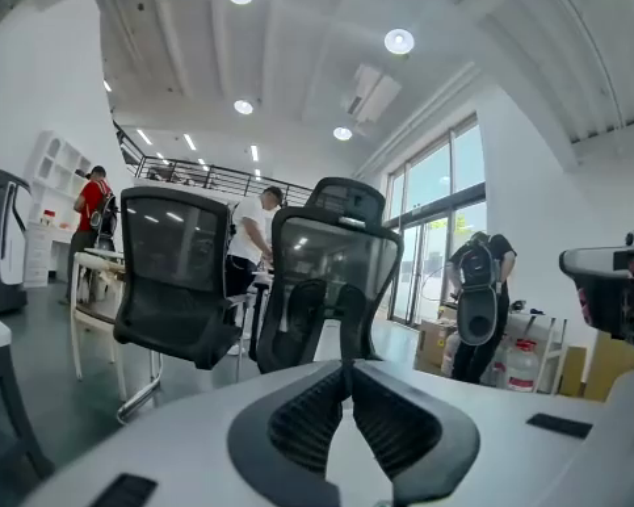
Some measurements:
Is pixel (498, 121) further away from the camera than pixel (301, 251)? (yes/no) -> Yes.
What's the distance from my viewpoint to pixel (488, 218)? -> 2.12 m.
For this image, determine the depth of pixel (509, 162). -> 1.82 m.
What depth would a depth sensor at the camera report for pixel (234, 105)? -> 4.54 m.
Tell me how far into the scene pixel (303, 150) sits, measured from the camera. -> 5.79 m.
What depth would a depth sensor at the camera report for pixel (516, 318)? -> 1.27 m.
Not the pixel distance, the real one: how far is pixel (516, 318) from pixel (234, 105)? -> 6.99 m.
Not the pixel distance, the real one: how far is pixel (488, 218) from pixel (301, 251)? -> 2.85 m.
